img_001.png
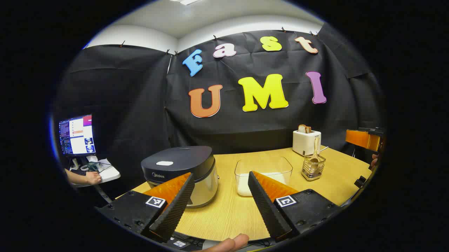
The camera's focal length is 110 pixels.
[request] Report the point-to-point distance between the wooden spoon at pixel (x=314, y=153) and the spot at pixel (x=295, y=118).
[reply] ~42.6 centimetres
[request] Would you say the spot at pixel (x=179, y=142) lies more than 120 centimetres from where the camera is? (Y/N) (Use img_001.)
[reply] N
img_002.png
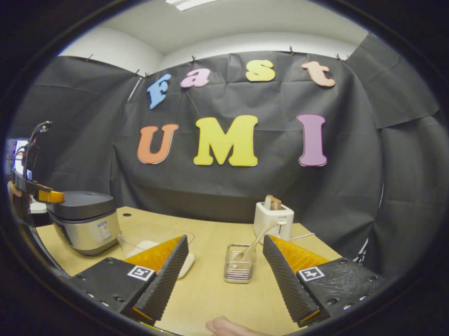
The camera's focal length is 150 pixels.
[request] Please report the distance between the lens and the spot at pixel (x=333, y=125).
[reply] ~65.2 centimetres
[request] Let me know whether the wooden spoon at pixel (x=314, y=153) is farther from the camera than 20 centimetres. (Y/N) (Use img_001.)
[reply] Y
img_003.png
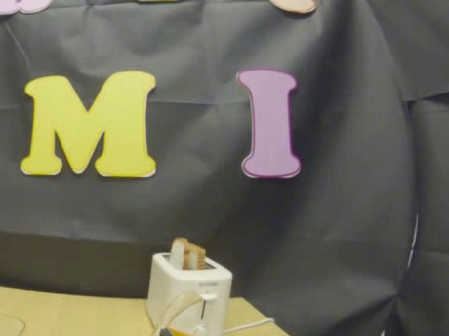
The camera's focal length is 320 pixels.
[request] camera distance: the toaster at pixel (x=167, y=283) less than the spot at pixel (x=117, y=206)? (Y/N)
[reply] Y
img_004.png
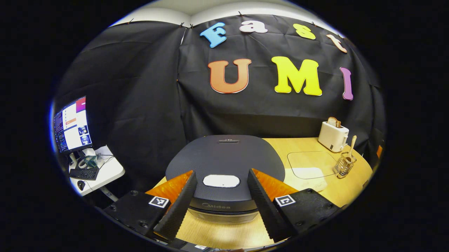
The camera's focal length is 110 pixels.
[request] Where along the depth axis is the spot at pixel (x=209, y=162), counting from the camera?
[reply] ~18.8 centimetres
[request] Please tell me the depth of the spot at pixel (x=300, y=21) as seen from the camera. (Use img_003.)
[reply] ~88.9 centimetres
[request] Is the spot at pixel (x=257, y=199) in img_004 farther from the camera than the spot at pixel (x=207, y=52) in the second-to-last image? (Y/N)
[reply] N
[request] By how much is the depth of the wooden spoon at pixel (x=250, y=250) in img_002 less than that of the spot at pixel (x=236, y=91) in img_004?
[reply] 38.0 centimetres
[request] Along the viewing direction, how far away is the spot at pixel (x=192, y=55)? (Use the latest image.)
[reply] ~71.0 centimetres
